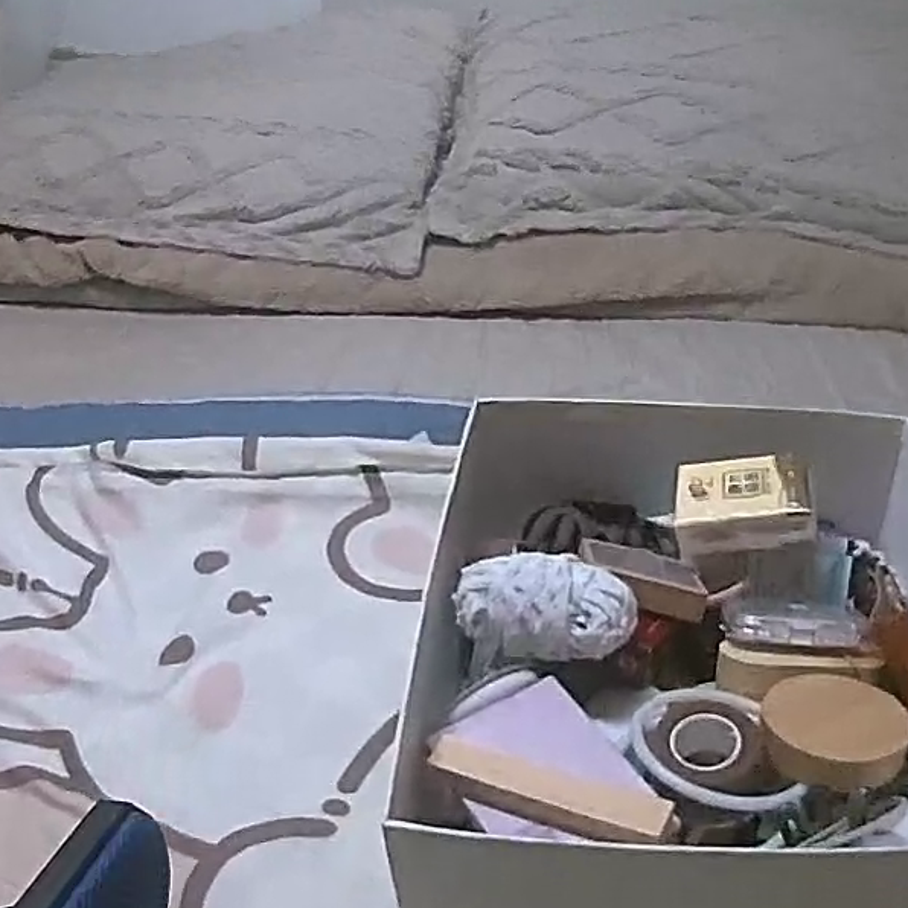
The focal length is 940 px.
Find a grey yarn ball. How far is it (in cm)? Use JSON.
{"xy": [546, 602], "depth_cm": 40.3}
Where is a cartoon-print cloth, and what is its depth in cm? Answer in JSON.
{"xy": [104, 683], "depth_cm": 48.7}
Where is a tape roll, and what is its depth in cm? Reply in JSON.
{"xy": [709, 744], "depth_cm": 38.4}
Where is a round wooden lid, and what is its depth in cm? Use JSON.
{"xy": [838, 732], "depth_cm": 37.2}
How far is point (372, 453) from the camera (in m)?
0.638
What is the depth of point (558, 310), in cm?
93.9
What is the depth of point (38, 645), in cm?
50.7
